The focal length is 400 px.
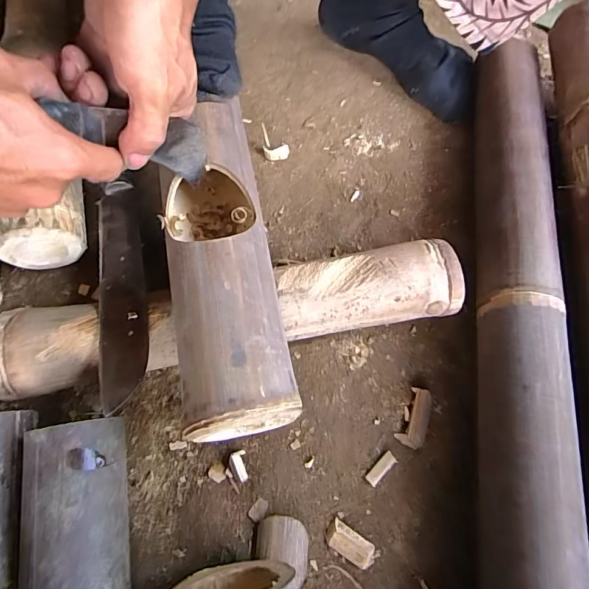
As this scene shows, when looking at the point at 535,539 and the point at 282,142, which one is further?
the point at 282,142

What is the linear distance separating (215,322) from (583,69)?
425 mm

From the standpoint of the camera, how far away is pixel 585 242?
0.345 metres

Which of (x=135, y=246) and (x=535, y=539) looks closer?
(x=535, y=539)

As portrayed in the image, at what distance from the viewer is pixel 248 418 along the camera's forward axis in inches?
9.29

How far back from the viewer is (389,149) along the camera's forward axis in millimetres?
458

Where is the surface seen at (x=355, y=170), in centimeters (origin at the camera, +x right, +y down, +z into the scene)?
(6.9, -14.1, 45.0)

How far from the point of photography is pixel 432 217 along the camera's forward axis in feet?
1.423

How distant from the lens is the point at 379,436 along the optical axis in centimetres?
35.5

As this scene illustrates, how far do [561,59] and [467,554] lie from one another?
480 mm

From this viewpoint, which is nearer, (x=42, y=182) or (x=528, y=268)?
(x=42, y=182)

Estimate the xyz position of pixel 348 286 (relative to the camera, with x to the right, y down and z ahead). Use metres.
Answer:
(0.047, -0.007, 0.343)

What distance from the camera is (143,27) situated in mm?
207

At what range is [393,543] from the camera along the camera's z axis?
325 mm

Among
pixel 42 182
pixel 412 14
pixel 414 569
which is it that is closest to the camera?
pixel 42 182

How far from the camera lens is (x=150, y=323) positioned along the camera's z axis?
324 mm

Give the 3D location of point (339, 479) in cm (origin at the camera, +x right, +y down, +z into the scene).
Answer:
(3.8, 15.9, 34.1)

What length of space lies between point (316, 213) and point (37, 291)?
0.288 meters

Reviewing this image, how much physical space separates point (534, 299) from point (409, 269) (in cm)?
10.3

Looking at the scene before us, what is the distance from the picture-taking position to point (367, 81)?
491mm

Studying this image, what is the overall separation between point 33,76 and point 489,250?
368 millimetres

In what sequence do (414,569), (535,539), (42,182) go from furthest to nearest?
1. (414,569)
2. (535,539)
3. (42,182)

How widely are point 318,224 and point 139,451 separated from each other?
0.277m
